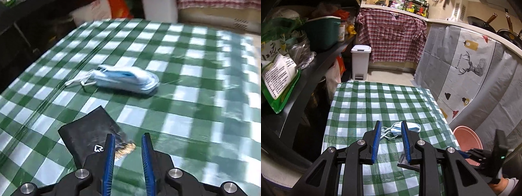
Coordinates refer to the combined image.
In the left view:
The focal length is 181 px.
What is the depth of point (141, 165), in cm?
18.3
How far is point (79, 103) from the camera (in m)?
0.269
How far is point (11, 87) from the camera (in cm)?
33.6
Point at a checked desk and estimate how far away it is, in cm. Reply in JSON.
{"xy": [201, 85], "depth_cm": 25.7}
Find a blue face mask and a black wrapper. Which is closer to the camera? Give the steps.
Blue face mask: at (127, 79), depth ≈ 25.0 cm
Black wrapper: at (89, 135), depth ≈ 22.2 cm
Depths: 22.2 < 25.0
Closer: black wrapper
